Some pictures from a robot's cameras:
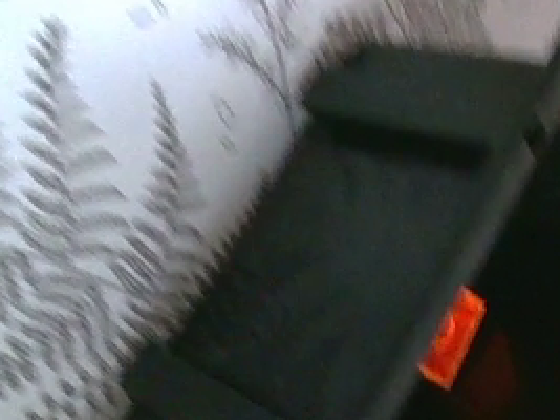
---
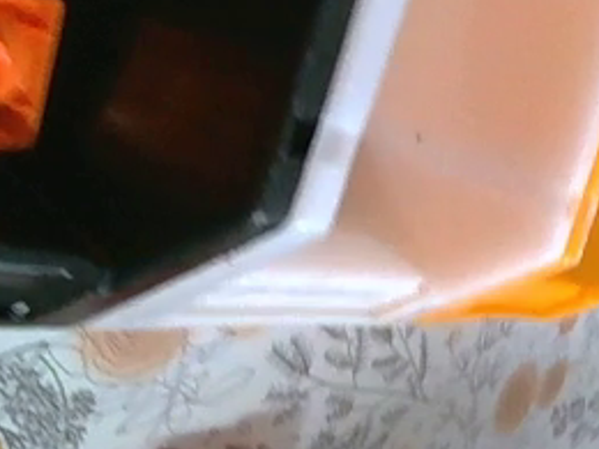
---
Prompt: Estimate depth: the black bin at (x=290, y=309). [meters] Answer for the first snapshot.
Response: 0.21

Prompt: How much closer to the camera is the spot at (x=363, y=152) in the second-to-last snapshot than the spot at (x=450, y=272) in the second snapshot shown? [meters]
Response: 0.05

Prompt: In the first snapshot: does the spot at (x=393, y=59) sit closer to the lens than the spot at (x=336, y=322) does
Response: no

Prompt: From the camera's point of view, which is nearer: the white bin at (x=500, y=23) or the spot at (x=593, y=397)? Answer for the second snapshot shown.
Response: white bin at (x=500, y=23)

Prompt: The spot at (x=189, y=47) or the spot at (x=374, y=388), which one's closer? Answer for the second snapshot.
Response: spot at (x=189, y=47)

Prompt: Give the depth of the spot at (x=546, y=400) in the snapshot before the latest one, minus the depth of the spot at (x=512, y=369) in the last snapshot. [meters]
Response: -0.19

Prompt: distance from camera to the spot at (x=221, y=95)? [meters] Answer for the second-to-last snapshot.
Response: 0.22

